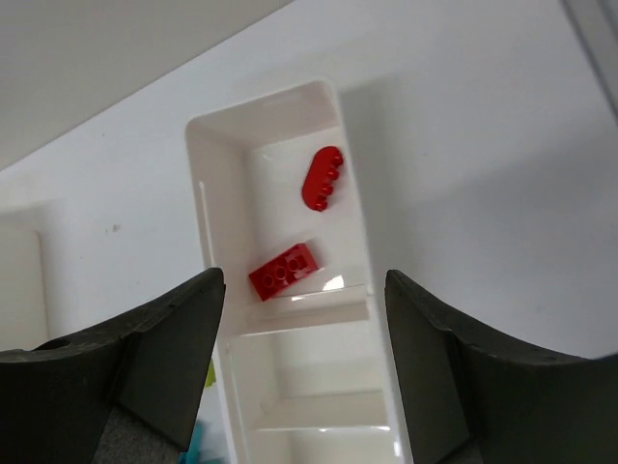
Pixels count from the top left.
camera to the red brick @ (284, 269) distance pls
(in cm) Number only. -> 37.6
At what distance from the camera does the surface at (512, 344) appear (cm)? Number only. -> 7.7
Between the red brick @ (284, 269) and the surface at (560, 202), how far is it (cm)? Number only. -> 25.8
